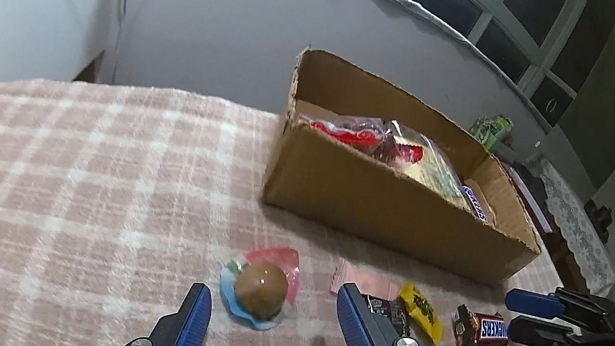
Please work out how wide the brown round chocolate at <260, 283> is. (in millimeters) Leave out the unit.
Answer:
26
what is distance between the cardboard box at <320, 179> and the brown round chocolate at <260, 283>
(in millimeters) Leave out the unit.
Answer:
67
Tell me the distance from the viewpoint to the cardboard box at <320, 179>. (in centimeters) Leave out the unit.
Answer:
16.1
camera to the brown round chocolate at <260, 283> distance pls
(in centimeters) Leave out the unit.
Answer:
13.3
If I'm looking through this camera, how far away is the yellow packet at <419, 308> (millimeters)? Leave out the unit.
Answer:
163
